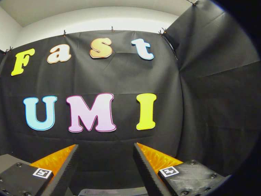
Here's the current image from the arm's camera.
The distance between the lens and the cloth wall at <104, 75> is 26.9 in.
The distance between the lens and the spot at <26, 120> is 20.3 in.
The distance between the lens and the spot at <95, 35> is 27.9 in.
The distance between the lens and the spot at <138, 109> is 27.7 in.
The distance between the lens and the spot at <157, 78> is 29.8 in.
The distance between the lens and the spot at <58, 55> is 24.7 in.
